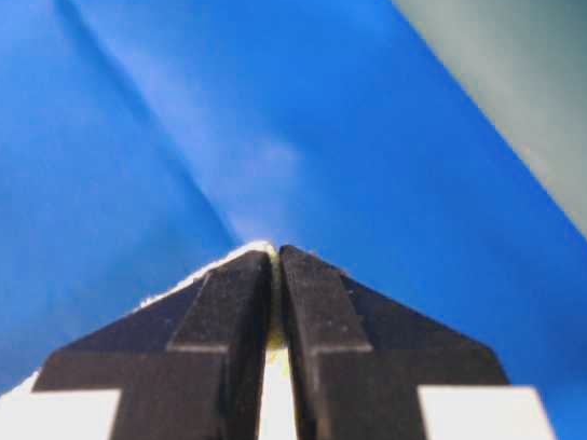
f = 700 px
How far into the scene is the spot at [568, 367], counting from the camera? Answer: I'd say 26.7 cm.
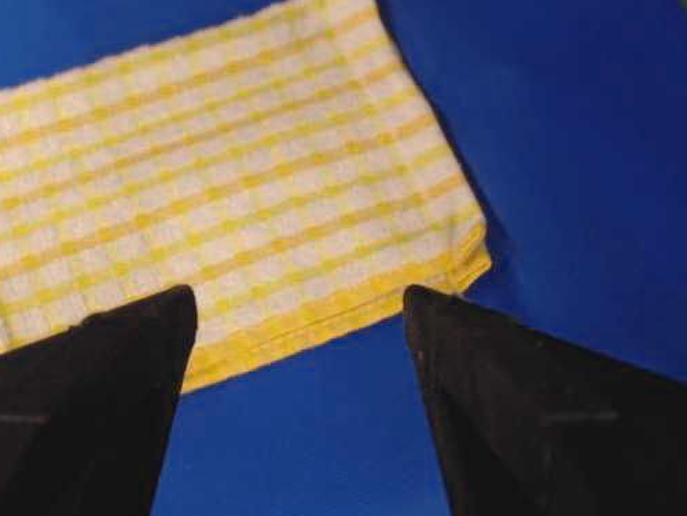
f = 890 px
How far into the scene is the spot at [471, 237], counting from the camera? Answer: I'd say 31.3 cm.
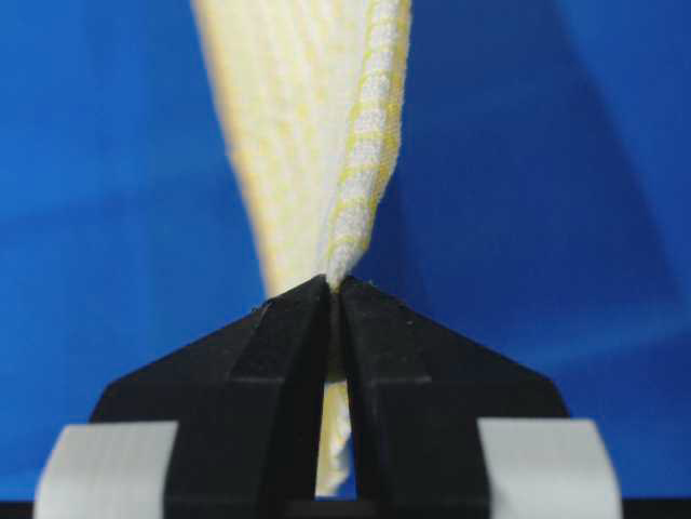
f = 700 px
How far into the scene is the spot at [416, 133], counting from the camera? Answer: I'd say 32.1 cm.
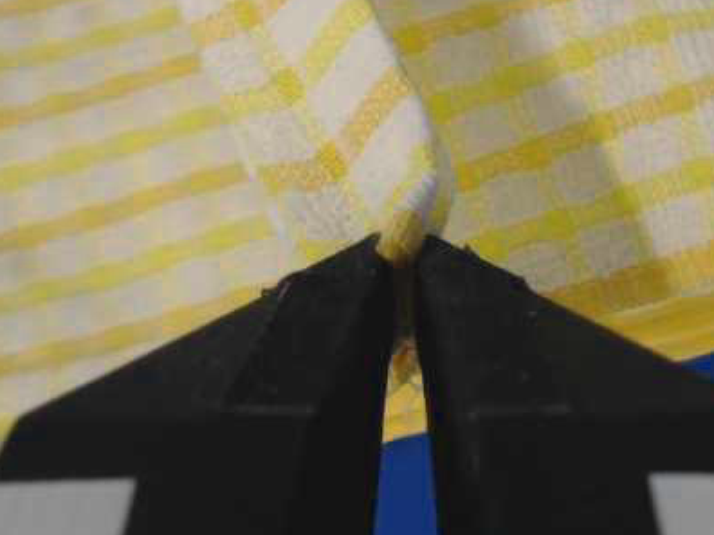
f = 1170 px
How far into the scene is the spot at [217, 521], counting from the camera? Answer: I'd say 7.4 cm.
